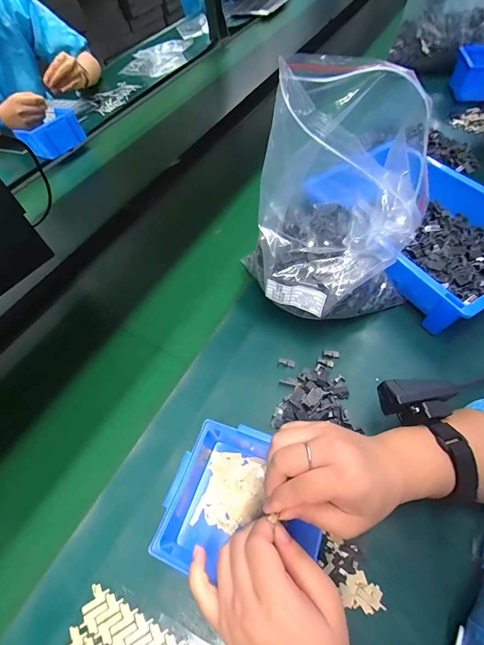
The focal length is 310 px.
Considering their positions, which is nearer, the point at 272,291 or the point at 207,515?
the point at 207,515

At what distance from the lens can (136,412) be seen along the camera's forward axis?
1.455 feet

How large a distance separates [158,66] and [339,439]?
1.33 meters

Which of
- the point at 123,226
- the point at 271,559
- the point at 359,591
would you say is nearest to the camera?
the point at 271,559

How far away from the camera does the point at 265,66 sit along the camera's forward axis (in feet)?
4.69

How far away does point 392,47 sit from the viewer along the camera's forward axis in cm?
85.0

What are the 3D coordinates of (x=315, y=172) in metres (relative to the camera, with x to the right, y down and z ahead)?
(0.099, -0.202, 0.425)

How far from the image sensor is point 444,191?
0.54 metres

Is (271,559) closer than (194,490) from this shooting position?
Yes

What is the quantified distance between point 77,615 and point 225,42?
155.7 cm

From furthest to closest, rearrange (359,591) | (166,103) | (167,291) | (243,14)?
(243,14), (166,103), (167,291), (359,591)

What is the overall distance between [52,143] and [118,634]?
0.93m

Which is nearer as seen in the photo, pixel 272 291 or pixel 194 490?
pixel 194 490

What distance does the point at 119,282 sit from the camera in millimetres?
616

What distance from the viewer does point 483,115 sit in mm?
685

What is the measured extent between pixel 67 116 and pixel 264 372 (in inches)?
31.89

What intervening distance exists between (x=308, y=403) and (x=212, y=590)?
0.20m

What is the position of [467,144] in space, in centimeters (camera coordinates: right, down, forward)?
(44.9, -35.4, 63.2)

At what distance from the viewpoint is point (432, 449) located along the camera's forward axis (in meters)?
0.28

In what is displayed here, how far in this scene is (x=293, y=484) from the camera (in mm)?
236

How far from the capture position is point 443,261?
443 millimetres

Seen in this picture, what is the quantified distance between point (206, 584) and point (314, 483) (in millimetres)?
113

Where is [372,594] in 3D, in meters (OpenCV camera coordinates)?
(0.119, 0.248, 0.287)
